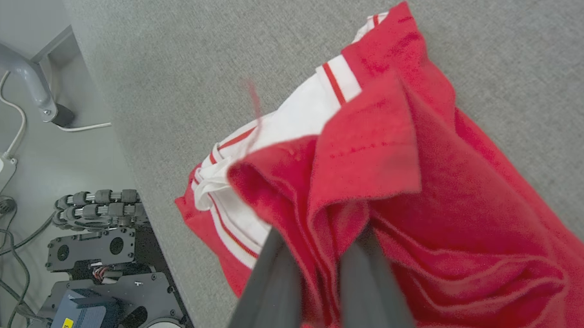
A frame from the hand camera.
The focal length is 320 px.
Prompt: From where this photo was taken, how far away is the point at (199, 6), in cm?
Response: 27.3

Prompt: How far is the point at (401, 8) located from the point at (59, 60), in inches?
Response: 57.7

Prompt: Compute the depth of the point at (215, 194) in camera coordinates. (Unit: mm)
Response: 203

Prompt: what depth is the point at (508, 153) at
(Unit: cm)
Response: 15.7

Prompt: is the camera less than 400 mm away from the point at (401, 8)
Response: Yes

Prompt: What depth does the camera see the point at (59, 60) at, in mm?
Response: 1241

